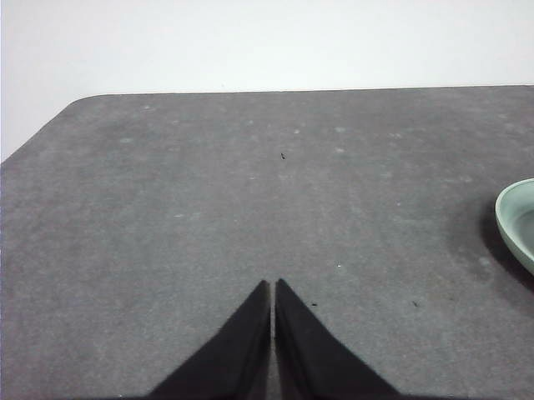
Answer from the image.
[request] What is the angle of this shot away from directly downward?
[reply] 57 degrees
